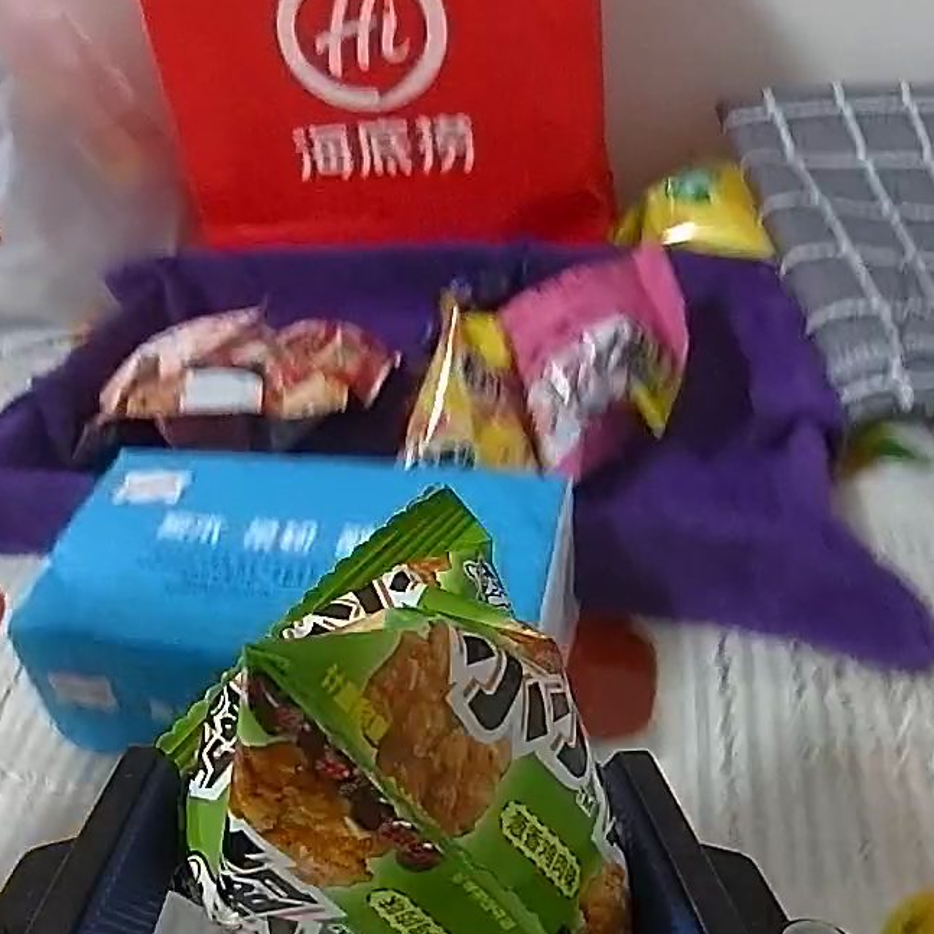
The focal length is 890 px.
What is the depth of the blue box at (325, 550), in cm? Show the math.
Physical span ~ 17.0 cm
Opposite edges: (8, 629), (569, 491)
Apparent span = sqrt((569 - 8)**2 + (629 - 491)**2) = 578 px
Distance from the camera = focal length * physical span / apparent span = 890 * 17.0 / 578 = 26.2 cm
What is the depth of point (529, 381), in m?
0.326
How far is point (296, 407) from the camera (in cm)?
32.1
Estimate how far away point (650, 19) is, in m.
0.444
